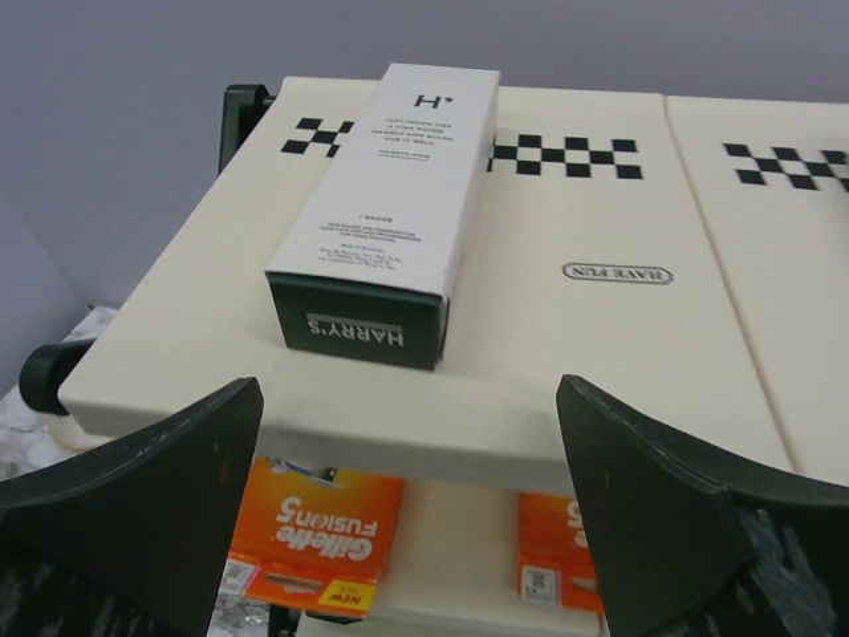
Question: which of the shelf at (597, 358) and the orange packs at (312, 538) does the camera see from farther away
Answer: The orange packs

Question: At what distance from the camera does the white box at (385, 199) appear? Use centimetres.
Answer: ~18.3 cm

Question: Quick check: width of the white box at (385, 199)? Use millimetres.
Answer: ~56 mm

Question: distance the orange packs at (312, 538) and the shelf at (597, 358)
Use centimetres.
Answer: ~22.1 cm

